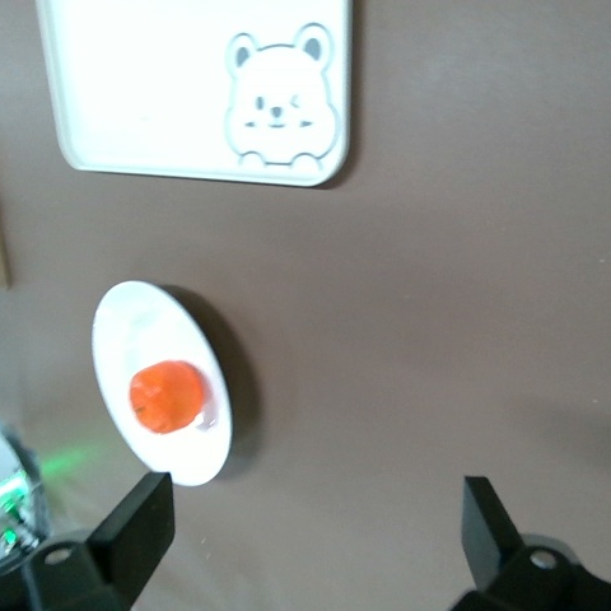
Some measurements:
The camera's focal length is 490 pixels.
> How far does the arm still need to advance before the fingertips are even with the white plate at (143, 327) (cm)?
37.4
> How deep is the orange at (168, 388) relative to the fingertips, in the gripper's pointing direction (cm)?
30.8
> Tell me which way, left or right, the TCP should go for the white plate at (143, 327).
left
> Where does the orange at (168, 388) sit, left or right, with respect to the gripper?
left
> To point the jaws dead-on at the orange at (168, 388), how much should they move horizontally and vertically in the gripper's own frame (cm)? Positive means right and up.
(-16.6, -5.5)
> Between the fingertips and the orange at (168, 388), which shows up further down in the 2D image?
the fingertips
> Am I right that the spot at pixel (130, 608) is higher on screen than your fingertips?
no
